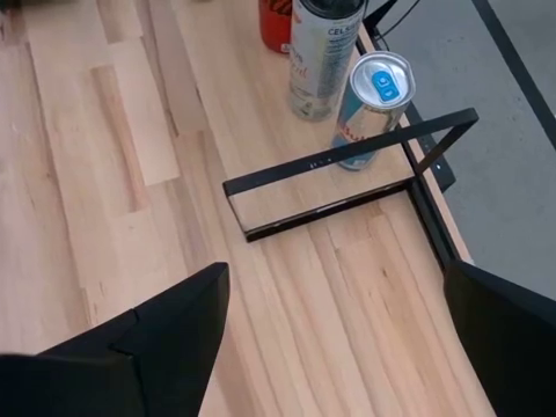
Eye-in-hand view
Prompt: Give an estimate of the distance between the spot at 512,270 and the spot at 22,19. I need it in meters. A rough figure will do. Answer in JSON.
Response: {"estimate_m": 1.45}

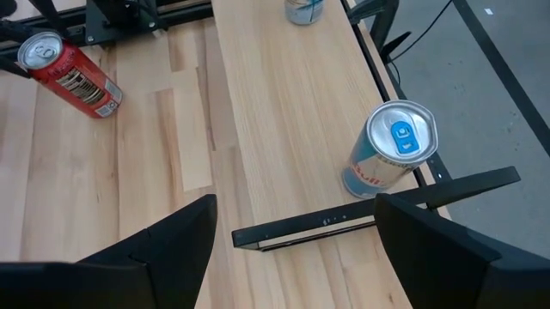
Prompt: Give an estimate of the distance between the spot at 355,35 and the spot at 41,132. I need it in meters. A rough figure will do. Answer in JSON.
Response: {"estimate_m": 0.51}

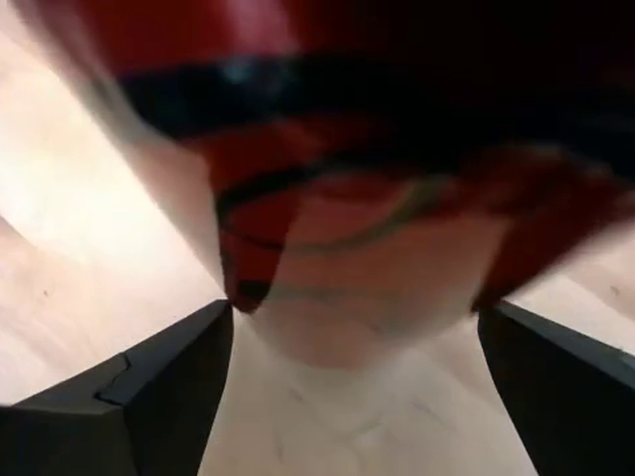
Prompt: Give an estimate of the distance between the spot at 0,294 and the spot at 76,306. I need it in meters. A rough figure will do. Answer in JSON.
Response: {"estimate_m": 0.02}

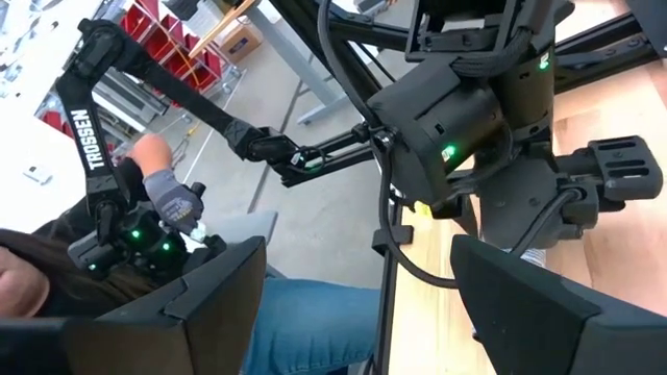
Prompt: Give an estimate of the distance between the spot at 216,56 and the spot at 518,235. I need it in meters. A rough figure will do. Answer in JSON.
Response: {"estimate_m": 5.33}

